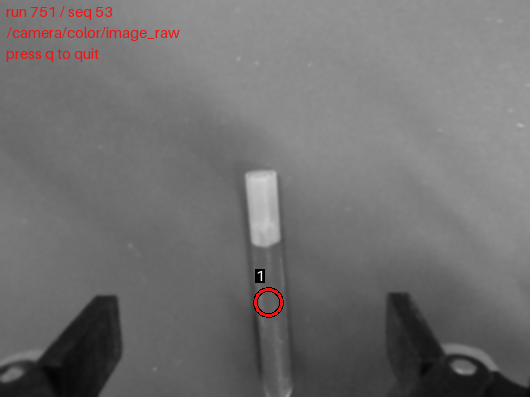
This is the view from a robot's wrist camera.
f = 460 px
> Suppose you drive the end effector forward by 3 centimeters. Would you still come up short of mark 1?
Yes.
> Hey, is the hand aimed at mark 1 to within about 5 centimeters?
Yes.
